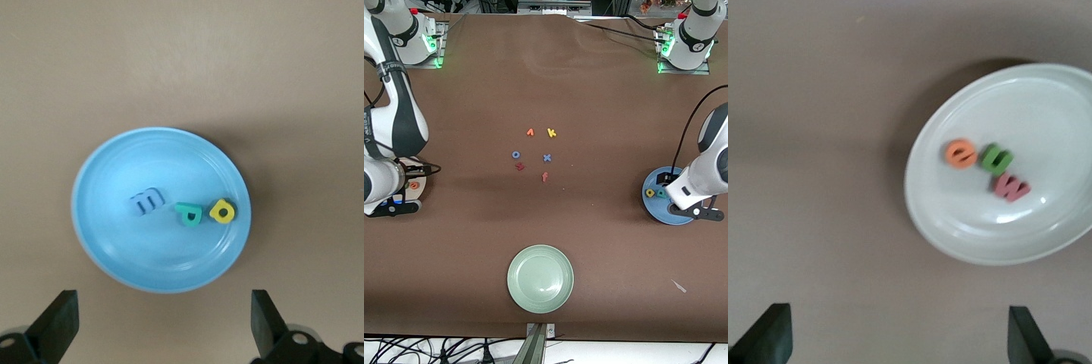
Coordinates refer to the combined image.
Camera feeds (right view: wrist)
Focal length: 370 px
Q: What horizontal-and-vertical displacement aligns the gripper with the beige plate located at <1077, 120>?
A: 14.0 centimetres to the right; 9.2 centimetres up
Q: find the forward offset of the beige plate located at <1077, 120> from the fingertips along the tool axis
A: 16.0 centimetres
